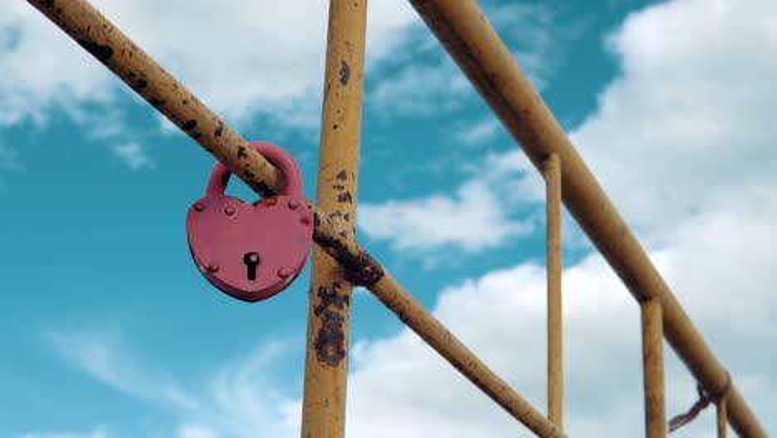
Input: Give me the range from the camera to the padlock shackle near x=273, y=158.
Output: ~121.2 cm
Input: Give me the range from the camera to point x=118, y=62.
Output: ~107.7 cm
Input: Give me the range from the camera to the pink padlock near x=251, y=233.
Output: ~116.9 cm
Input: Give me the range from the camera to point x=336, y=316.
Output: ~131.1 cm
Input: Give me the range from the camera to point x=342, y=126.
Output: ~136.1 cm
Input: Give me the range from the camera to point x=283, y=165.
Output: ~121.0 cm
